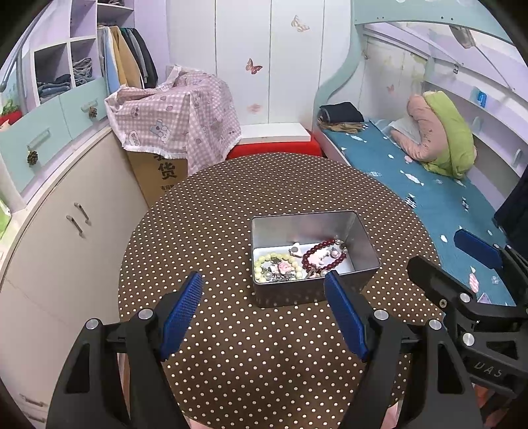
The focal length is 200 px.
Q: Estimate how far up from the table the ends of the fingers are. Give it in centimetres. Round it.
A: 13
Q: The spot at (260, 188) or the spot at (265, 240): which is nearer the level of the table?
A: spot at (260, 188)
